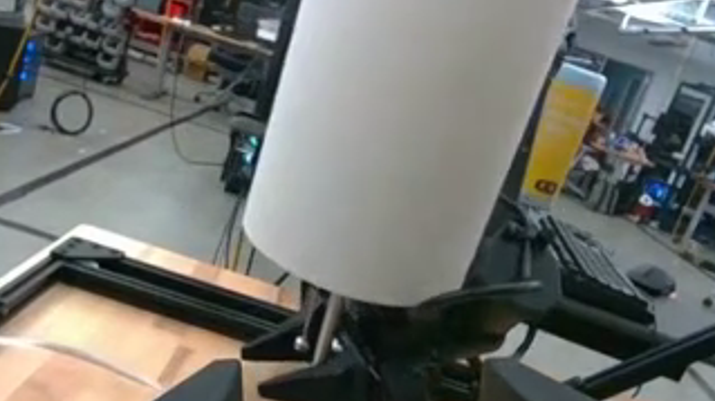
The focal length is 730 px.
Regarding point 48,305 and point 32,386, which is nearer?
point 32,386

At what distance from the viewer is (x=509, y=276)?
0.49 m

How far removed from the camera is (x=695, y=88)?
4800mm

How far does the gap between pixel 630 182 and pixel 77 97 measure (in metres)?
3.65

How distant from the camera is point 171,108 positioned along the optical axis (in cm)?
510.7

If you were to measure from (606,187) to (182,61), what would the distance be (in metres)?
2.91

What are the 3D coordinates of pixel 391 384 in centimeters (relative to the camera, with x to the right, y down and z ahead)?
(2.2, 12.1, 47.4)

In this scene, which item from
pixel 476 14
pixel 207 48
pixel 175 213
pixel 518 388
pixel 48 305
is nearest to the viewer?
pixel 518 388

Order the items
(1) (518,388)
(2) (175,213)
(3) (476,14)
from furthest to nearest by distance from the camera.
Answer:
(2) (175,213) > (3) (476,14) > (1) (518,388)

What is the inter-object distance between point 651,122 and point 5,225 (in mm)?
3964

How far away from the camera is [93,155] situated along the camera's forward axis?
3877 mm

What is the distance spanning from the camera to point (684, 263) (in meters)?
4.44

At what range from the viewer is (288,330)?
0.55m

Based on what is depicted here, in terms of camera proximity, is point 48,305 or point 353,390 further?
point 48,305

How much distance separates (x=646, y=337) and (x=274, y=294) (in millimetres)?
491

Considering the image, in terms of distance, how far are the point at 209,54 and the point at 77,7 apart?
858 mm

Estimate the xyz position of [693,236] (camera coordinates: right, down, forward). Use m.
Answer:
(2.077, 0.232, 4.658)

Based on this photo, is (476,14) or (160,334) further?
(160,334)

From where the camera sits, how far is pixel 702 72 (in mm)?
4804

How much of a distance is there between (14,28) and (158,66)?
139.4cm

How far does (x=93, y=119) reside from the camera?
14.385 feet

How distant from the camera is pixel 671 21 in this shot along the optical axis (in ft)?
15.75

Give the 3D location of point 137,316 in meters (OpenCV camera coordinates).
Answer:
(-0.208, 0.110, 0.667)
